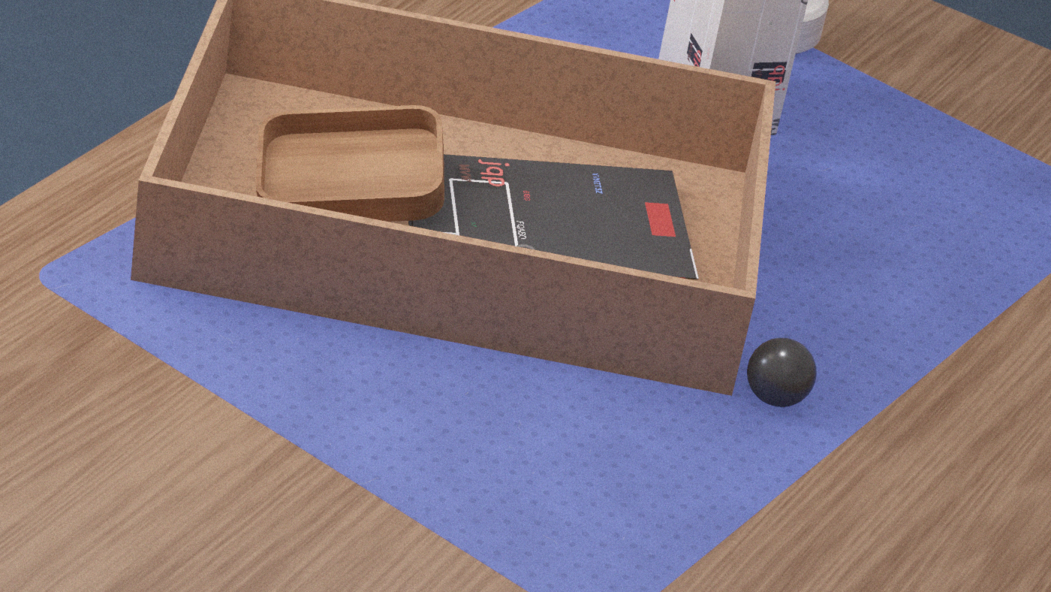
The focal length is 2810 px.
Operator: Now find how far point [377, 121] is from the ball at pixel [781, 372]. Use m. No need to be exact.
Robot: 0.3m
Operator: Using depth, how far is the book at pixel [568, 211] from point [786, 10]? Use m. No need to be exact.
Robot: 0.2m
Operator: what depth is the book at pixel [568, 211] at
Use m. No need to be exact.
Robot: 1.8m
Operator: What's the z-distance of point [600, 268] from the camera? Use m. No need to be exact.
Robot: 1.7m
